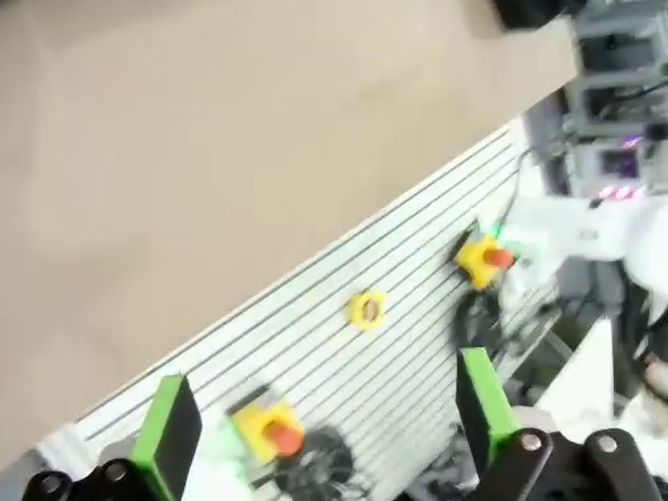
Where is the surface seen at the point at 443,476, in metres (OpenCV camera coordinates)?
(0.229, 0.470, 0.911)

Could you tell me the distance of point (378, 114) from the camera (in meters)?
0.567

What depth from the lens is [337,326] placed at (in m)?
0.751

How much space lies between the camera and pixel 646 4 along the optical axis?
6.376 feet

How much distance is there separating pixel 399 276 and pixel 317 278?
0.171 meters

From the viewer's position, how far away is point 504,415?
0.109 m

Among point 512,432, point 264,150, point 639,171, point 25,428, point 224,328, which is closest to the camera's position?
point 512,432

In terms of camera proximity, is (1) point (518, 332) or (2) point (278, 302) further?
(1) point (518, 332)

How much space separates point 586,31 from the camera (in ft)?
7.316

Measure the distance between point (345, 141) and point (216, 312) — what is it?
239 mm

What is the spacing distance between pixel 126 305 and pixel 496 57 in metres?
0.640

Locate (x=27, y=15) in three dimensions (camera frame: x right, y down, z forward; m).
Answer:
(-0.265, -0.203, 0.322)

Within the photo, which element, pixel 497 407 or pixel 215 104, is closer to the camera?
pixel 497 407

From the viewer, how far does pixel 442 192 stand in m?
0.854

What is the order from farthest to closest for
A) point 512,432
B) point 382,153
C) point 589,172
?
point 589,172
point 382,153
point 512,432

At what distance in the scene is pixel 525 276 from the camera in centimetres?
98.6

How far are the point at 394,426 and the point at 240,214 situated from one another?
1.887 ft

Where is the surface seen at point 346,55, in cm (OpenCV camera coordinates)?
(1.6, -22.6, 52.7)

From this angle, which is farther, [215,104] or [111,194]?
[215,104]

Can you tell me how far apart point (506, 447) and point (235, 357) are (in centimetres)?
58.9

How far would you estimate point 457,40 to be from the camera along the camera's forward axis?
0.636 metres

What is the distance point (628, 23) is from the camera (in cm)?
193.9

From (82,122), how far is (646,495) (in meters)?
0.442
